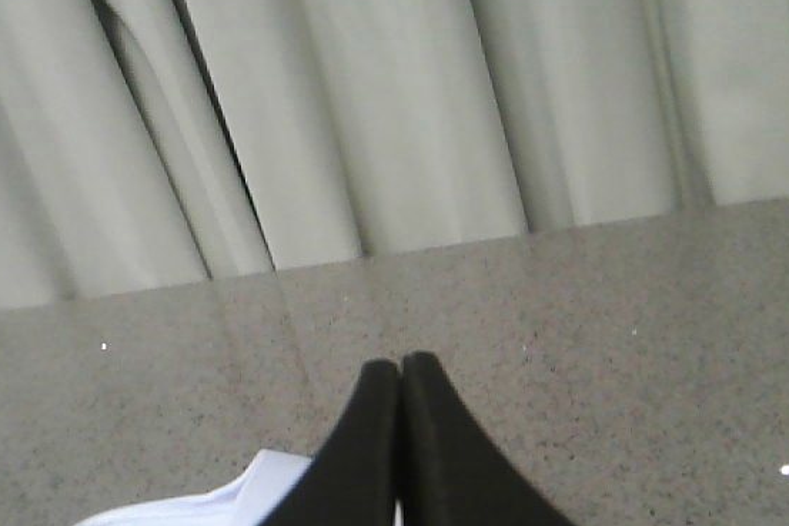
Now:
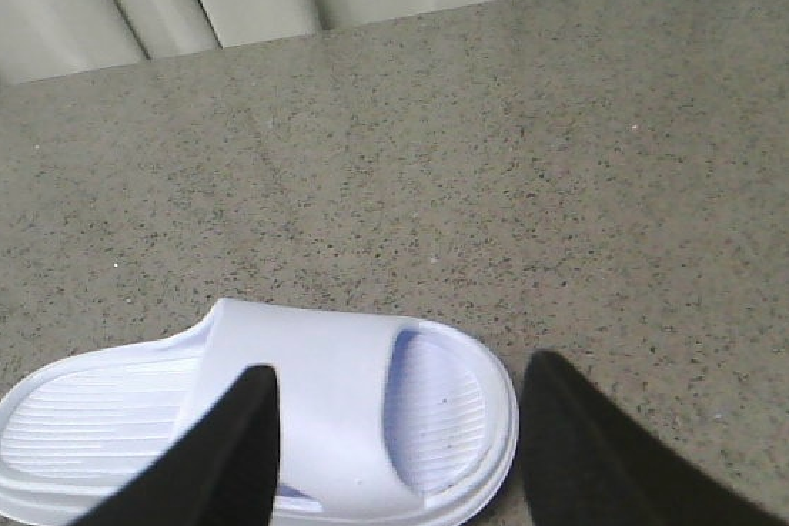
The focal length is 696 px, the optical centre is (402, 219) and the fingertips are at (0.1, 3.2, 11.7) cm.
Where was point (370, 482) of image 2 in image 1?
out of view
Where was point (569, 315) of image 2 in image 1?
[577, 484]
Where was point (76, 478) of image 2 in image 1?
out of view
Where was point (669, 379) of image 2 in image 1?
out of view
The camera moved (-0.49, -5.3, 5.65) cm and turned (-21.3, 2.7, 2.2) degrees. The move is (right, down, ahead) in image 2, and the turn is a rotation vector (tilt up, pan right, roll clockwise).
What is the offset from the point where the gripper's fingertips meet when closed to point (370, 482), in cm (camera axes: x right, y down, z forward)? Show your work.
Match in image 1: out of view, so can't triangulate
Depth ≈ 24.8 cm
Right of the camera = (x - centre x) * depth / focal length = (370 - 402) * 24.8 / 696 = -1.1 cm
Down from the camera = (y - centre y) * depth / focal length = (482 - 219) * 24.8 / 696 = 9.4 cm
Offset = (right, down, depth) - fingertips = (-1.1, 9.4, 24.8) - (0.1, 3.2, 11.7) = (-1.2, 6.2, 13.1) cm
Between the fingers? no
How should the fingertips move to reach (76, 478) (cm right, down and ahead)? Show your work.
Match in image 1: out of view, so can't triangulate
Depth ≈ 28.9 cm
Right of the camera ≈ -13.4 cm
Down from the camera ≈ 10.6 cm
Offset = (right, down, depth) - fingertips = (-13.4, 10.6, 28.9) - (0.1, 3.2, 11.7) = (-13.5, 7.4, 17.2) cm
Between the fingers? no
